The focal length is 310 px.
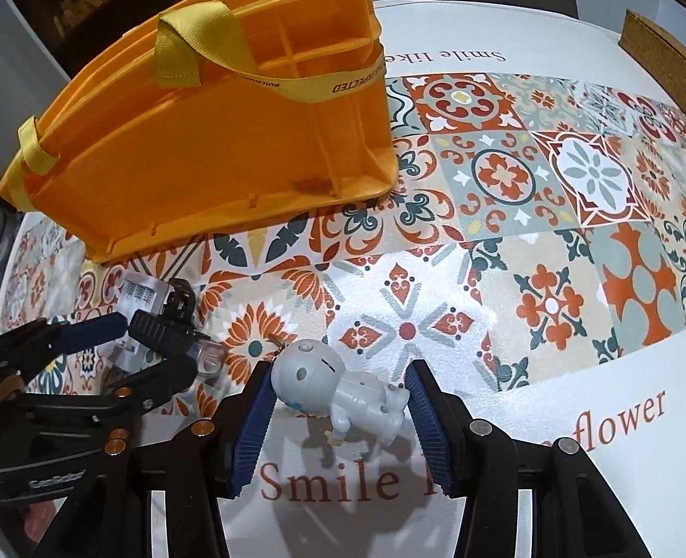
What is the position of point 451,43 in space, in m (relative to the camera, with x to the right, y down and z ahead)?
(0.135, -0.296, 0.291)

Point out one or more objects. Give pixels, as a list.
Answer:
- tablecloth (605, 472)

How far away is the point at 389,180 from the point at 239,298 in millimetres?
125

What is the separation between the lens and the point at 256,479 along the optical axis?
152mm

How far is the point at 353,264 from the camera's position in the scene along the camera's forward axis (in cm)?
19.4

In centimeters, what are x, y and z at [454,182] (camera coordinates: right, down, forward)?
(7.9, -6.9, 20.4)

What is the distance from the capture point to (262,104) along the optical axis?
0.131 metres

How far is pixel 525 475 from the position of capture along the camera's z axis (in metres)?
0.059

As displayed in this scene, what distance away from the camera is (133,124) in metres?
0.118

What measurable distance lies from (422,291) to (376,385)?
3.46 inches

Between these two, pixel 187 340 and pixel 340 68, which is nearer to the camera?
pixel 340 68

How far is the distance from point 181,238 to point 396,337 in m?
0.173

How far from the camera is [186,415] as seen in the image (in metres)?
0.175

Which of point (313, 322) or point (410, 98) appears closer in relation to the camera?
point (313, 322)

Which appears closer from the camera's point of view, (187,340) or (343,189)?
(187,340)

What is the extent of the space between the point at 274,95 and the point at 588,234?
218mm

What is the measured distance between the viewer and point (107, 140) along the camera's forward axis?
0.397 feet

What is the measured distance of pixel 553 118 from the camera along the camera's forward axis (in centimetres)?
21.7
